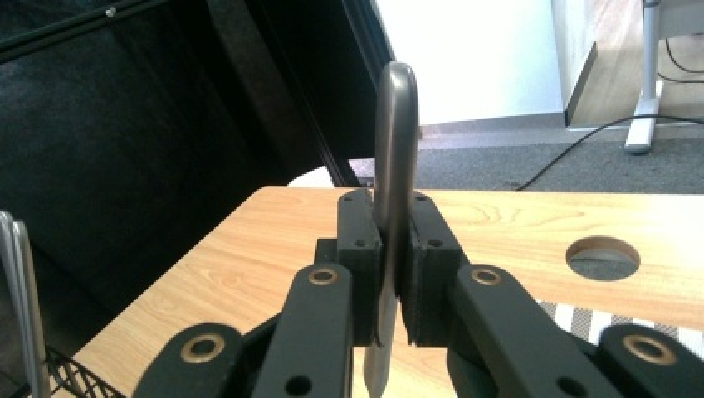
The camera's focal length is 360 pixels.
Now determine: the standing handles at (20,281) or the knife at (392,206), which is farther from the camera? the standing handles
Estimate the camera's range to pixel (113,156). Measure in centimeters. 111.6 centimeters
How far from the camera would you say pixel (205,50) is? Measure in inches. 52.2 inches
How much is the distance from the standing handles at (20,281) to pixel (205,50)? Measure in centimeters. 131.9 centimeters
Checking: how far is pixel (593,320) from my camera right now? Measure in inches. 10.0 inches
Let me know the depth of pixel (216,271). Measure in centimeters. 51.2 centimeters
